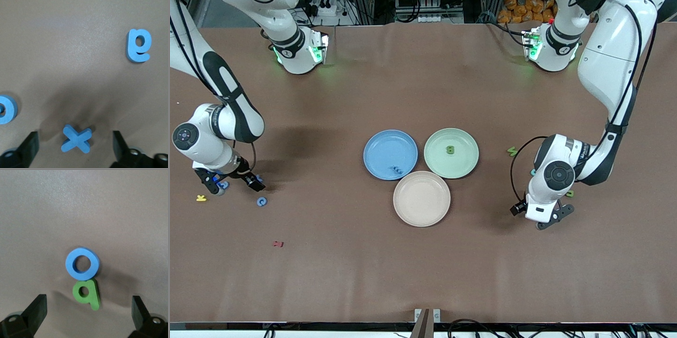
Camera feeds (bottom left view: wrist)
Prompt: gap between jaw tips and the green letter at <86, 293>?
Response: 13 millimetres

